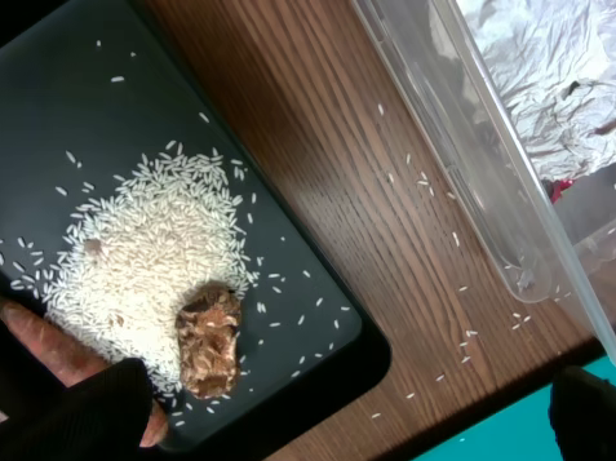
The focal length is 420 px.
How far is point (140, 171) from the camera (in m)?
0.23
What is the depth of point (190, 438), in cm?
28.8
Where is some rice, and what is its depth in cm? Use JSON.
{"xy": [146, 260], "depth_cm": 24.4}
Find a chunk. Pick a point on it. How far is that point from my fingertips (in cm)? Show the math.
Where the fingertips would meet: pixel (348, 382), depth ≈ 9.5 cm
Chunk: pixel (211, 338), depth ≈ 25.0 cm
Forward = object depth - fingertip depth = 25.0 - 9.5 = 15.5 cm
Right of the fingertips ≈ -8.4 cm
Down from the fingertips ≈ 2.9 cm
Total distance = √(forward² + right² + down²) = √(15.5² + (-8.4)² + 2.9²) = 17.9 cm
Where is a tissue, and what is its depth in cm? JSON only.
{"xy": [584, 65], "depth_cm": 22.2}
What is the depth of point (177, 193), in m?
0.24
